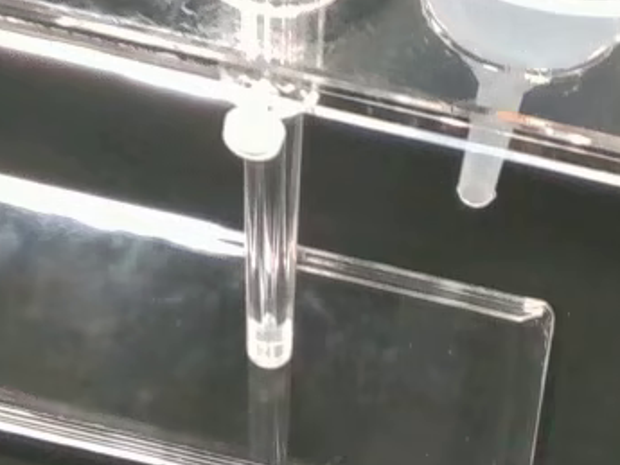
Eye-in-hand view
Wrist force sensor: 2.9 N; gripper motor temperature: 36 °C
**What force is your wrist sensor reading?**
2.9 N

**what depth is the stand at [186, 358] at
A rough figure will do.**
Roughly 0.40 metres from the viewpoint.

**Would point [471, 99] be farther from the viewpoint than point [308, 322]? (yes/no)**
no

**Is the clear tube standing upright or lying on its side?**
Upright

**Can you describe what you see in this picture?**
A clear tube with a white cap hangs upright in a transparent rack over a dark surface, with the narrow tip of a translucent funnel-like piece poking down to its right.

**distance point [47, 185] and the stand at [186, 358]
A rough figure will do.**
About 0.10 metres apart.

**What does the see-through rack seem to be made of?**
It looks like it's made of clear plastic, such as acrylic.

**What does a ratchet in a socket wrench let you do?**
It lets you keep turning a fastener in one direction without taking the wrench off between strokes.

